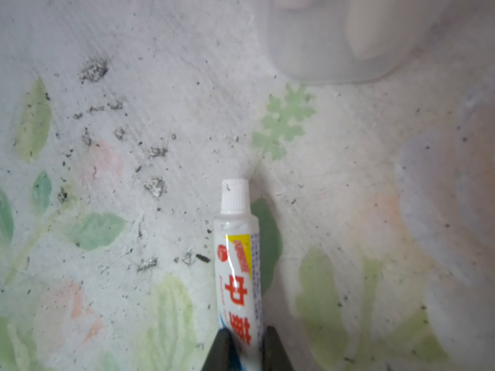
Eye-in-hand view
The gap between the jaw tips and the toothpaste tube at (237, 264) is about 3.3 cm.
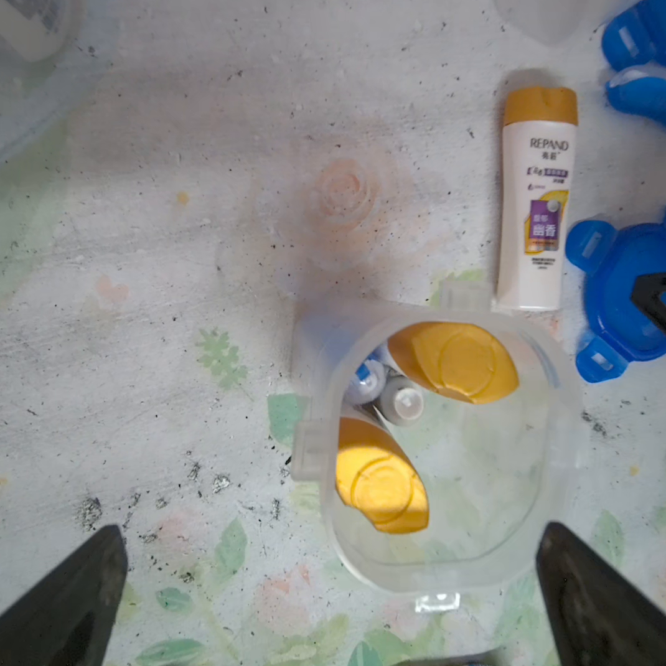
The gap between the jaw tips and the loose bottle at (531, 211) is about 21.0 cm.
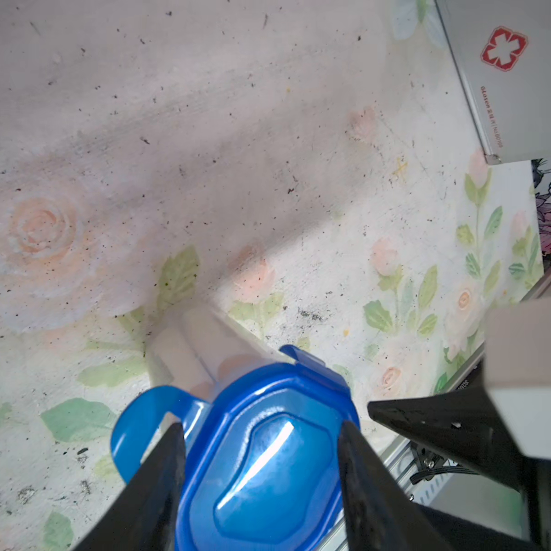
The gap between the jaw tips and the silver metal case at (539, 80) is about 41.1 cm.
